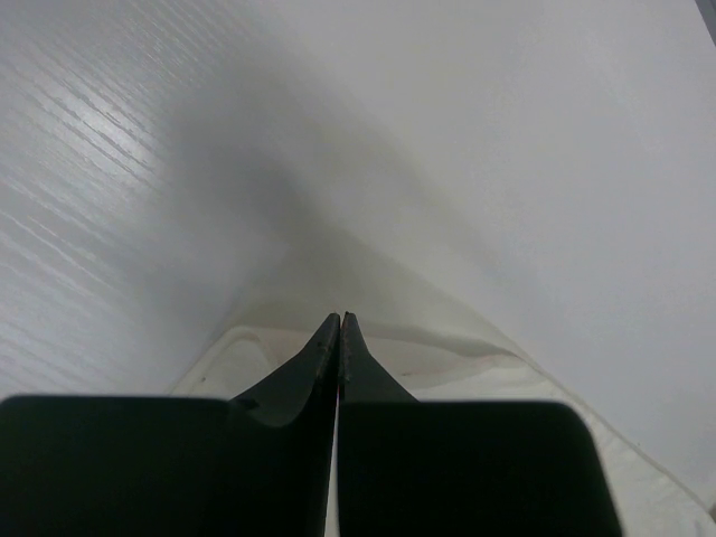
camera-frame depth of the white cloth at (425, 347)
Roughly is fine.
approx. 210 mm
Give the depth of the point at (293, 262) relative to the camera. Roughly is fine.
approx. 178 mm
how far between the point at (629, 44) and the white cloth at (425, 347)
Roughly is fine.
approx. 175 mm
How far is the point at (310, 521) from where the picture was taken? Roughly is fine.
approx. 74 mm
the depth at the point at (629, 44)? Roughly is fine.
approx. 208 mm
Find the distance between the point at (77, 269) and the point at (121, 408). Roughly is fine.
approx. 143 mm
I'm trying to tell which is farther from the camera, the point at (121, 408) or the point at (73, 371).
the point at (73, 371)
